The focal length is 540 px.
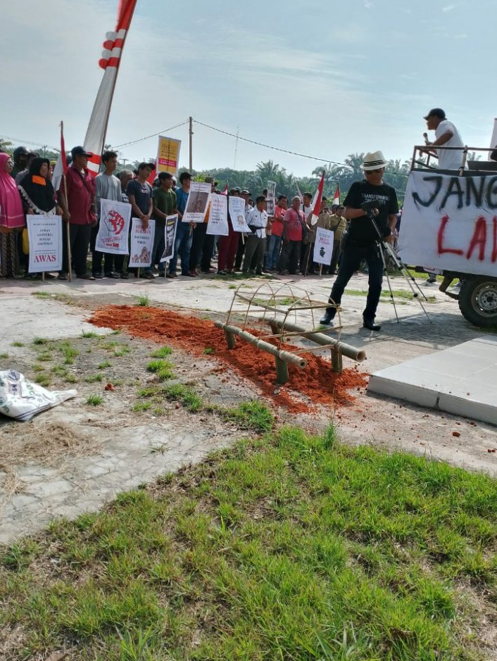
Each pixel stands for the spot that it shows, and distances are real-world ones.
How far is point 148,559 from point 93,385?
235 centimetres

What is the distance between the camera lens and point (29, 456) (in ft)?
10.3

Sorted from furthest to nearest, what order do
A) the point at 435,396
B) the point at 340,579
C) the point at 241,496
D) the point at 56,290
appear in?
the point at 56,290
the point at 435,396
the point at 241,496
the point at 340,579

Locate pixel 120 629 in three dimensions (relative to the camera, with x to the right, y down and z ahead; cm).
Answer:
(-46, 108, 193)

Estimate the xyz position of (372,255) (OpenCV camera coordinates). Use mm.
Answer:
(1659, -1010, 7224)

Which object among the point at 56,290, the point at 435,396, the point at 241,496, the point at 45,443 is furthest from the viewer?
the point at 56,290

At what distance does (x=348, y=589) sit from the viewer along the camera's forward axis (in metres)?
2.13

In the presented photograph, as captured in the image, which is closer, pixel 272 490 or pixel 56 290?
pixel 272 490

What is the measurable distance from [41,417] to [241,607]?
7.24 ft

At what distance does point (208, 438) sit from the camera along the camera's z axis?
3.51 meters

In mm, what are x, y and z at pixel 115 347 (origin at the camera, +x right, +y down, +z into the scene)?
(-1355, 173, 5498)

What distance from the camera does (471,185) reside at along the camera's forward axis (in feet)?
27.2

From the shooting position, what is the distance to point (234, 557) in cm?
233

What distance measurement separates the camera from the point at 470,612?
2092 mm

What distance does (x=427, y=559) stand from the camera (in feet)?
7.86

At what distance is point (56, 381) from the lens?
14.5 feet

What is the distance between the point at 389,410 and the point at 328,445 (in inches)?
42.9

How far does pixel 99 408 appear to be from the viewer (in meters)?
3.93

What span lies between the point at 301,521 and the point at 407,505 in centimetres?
60

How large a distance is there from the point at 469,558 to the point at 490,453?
4.44ft

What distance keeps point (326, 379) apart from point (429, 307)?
21.8 feet

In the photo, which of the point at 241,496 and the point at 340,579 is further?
the point at 241,496

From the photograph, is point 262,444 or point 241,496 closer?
point 241,496
